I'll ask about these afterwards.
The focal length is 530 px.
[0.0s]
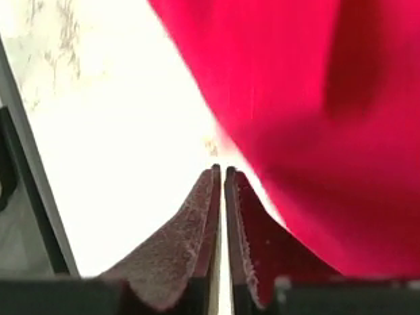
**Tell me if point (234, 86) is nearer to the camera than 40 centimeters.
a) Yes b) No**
a

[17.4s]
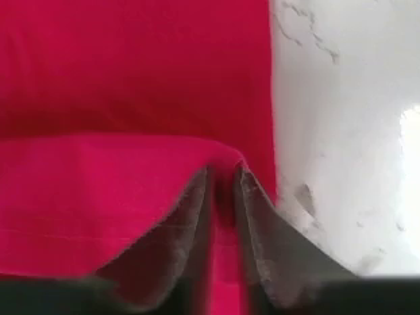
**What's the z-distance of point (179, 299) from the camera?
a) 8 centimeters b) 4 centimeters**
a

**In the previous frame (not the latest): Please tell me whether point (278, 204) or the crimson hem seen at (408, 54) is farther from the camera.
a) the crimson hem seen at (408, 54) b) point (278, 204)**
b

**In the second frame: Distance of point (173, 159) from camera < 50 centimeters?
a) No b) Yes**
b

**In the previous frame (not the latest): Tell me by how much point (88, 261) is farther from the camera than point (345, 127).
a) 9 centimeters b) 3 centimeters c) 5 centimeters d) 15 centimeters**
d

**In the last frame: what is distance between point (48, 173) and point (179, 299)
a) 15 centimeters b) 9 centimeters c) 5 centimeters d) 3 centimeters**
a

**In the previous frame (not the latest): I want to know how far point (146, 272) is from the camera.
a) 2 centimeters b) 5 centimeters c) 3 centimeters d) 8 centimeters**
d

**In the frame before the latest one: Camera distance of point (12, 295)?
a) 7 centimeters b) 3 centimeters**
b

